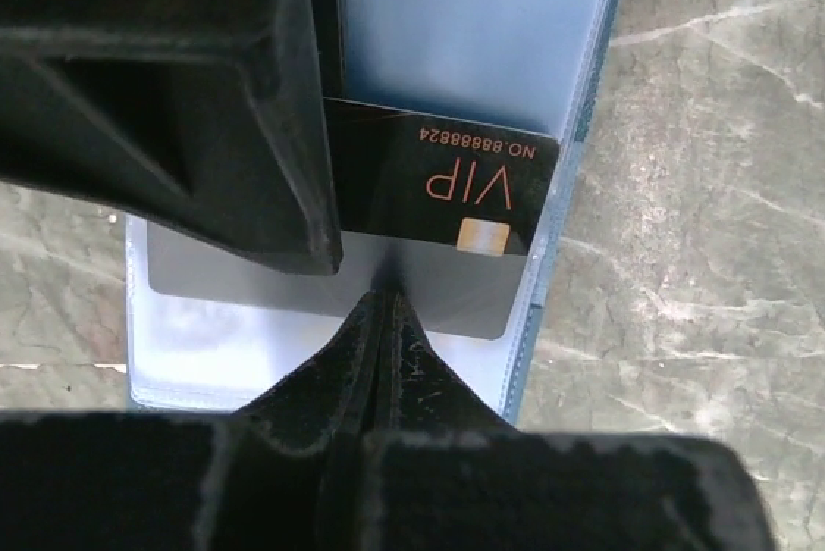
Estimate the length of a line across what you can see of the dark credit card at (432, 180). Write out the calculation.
Real span ≈ 2.8 cm
Opposite edges: (423, 239), (443, 118)
Span in the image = √((443 − 423)² + (239 − 118)²) = 123 px
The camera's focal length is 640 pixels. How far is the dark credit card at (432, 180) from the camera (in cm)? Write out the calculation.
Distance from the camera = focal length × real span / span in the image = 640 × 2.8 / 123 = 14.6 cm
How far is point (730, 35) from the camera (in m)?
0.139
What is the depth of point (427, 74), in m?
0.135
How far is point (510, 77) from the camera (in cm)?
13.4
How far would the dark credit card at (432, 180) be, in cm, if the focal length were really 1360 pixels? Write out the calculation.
Distance from the camera = focal length × real span / span in the image = 1360 × 2.8 / 123 = 31.0 cm
